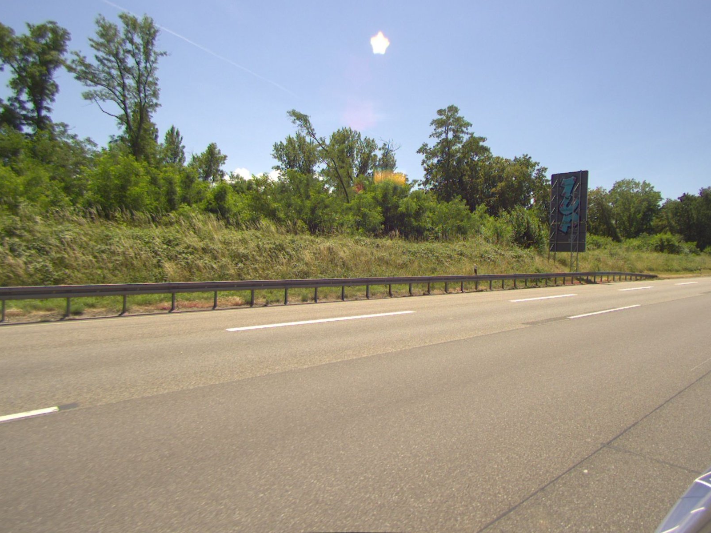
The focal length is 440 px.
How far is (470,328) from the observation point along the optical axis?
973 cm

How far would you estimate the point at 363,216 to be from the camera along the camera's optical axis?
29.1 meters

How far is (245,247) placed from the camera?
18279 millimetres

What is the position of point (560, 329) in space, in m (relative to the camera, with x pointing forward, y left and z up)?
(9.62, -4.46, -1.33)

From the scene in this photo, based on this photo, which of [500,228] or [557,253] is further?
[557,253]

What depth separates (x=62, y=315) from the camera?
11.6m

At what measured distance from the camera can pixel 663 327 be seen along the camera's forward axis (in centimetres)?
1008

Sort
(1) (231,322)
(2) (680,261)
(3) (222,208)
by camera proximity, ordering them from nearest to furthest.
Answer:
(1) (231,322) < (3) (222,208) < (2) (680,261)

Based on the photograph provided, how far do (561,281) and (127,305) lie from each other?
1070 inches

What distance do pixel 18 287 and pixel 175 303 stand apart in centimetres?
406

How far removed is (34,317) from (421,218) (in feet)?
83.6

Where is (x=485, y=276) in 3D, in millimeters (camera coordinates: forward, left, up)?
(24043, -7099, -500)

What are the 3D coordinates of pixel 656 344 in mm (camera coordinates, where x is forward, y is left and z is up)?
(7961, -5417, -1344)

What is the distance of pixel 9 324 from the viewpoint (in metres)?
10.5

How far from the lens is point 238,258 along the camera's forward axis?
17.5 metres

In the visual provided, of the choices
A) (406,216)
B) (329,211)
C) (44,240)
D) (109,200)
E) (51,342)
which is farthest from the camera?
(329,211)

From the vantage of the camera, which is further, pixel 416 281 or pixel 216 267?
pixel 416 281

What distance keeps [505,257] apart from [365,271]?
46.3 feet

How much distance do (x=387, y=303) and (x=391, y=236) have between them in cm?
1526

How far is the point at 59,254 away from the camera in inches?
530

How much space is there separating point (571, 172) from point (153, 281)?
111ft

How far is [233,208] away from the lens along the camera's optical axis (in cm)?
2725
